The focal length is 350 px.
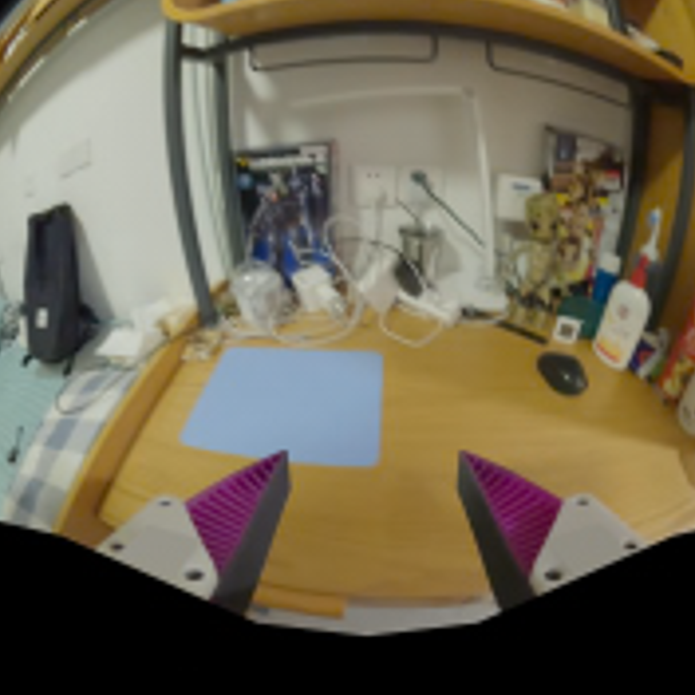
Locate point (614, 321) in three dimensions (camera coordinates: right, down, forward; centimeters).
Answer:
(43.4, -3.4, 44.0)

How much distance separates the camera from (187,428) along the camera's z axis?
443 millimetres

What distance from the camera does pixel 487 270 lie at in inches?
24.72

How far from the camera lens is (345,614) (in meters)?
0.27

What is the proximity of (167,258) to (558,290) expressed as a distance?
3.083 ft

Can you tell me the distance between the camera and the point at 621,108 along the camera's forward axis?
0.41 metres

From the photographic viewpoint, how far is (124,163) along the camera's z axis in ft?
2.10

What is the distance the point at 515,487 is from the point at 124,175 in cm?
97.4

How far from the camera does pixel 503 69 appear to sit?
0.43 m

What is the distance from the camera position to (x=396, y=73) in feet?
1.60

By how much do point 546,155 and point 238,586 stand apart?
73.6 centimetres

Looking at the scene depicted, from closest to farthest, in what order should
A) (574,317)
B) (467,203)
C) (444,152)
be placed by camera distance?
1. (574,317)
2. (444,152)
3. (467,203)

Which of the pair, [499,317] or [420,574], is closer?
[420,574]

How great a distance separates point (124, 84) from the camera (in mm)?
498

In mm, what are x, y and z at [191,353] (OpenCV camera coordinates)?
(-272, 14, 561)

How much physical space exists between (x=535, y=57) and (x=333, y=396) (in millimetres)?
734

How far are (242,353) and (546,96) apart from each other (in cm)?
76.5

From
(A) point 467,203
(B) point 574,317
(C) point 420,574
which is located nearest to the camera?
(C) point 420,574

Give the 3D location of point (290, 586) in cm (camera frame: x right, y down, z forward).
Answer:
(-6.0, 23.9, 27.8)

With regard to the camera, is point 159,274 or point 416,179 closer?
point 416,179

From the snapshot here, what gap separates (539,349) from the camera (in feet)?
1.73

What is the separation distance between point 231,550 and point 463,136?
70.5cm

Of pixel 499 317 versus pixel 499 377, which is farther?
pixel 499 317
